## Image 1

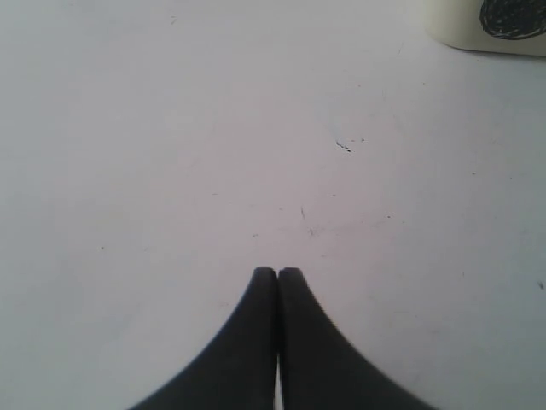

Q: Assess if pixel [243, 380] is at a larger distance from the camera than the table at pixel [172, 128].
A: no
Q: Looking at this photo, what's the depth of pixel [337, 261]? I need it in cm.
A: 25 cm
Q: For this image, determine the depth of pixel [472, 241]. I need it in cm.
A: 25 cm
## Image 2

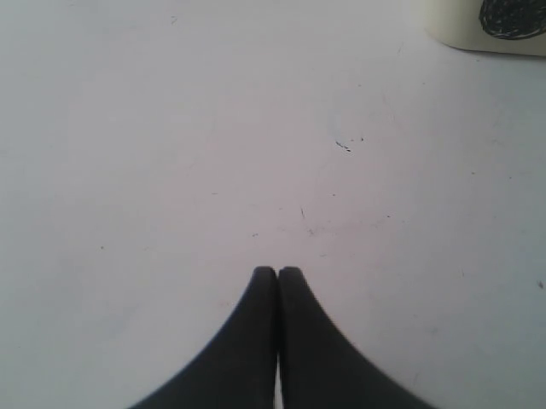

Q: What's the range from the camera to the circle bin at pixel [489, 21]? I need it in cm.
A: 35 cm
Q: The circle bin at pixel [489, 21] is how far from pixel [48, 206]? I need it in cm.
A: 37 cm
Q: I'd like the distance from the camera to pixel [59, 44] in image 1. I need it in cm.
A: 43 cm
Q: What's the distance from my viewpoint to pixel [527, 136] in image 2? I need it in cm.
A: 31 cm
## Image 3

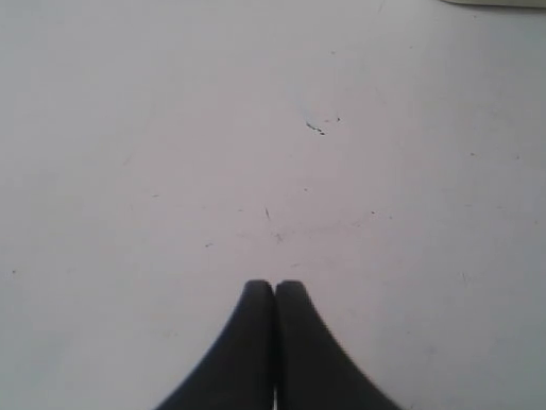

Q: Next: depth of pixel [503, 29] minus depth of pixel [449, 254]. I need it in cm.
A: 12 cm
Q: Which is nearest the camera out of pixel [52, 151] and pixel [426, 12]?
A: pixel [52, 151]
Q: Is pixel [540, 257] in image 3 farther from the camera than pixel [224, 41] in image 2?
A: no
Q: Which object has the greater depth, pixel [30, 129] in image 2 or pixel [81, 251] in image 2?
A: pixel [30, 129] in image 2
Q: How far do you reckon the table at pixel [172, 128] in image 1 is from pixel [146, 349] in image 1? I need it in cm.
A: 18 cm
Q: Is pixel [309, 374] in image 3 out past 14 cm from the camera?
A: no
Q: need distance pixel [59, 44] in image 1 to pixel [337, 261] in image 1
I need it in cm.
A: 37 cm
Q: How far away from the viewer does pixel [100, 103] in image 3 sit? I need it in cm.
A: 33 cm
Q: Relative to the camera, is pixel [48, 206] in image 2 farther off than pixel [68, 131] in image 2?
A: no
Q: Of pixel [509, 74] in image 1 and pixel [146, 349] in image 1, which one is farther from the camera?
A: pixel [509, 74] in image 1
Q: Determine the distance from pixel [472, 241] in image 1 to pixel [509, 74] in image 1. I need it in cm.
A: 19 cm
